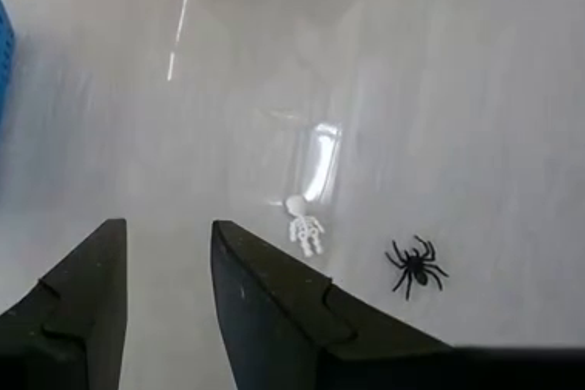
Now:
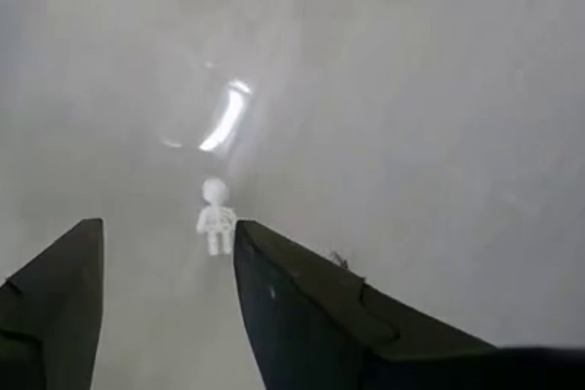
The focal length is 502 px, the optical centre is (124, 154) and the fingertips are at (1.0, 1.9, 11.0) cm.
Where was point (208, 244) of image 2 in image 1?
[303, 248]
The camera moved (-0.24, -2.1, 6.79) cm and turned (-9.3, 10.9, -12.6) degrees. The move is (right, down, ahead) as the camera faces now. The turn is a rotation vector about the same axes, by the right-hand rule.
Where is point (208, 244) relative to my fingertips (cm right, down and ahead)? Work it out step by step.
Match in image 1: (303, 248)
Lens distortion: small
Without the rotation = (303, 248) rotated by (9.3, -10.9, 12.6) degrees = (185, 188)
Parallax in y = 188 − 244 = -56 px
Pixels from centre = 188 − 154 = 34 px
Depth = (focal length × move down − pixels from centre × move ahead) / parallax = (502 × (-2.1) − 34 × 6.79) / (-56) = (-1054.2 − 230.86) / (-56) = -1285.06 / (-56) = 22.9 cm
Right of the camera = (x − centre x) × depth / focal length = (208 − 124) × 22.9 / 502 = 3.8 cm
Down from the camera = (y − centre y) × depth / focal length = (244 − 154) × 22.9 / 502 = 4.1 cm
From the fingertips = (right, down, depth) − fingertips = (3.8, 4.1, 22.9) − (1.0, 1.9, 11.0) = (2.8, 2.2, 11.9) cm
If I closed now, would that point be between the fingertips? no
